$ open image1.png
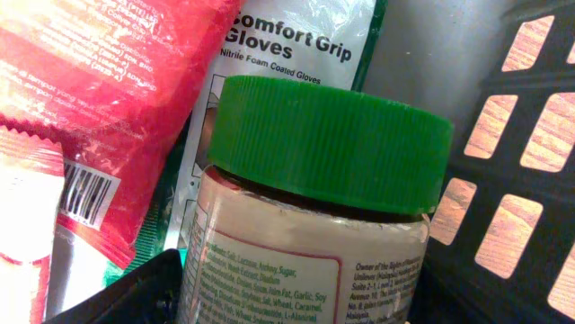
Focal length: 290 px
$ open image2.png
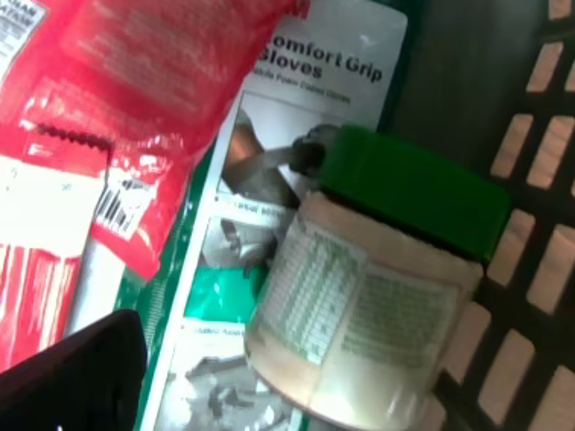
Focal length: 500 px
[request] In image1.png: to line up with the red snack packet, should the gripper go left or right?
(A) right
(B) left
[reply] B
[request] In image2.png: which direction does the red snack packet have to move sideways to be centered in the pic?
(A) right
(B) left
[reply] A
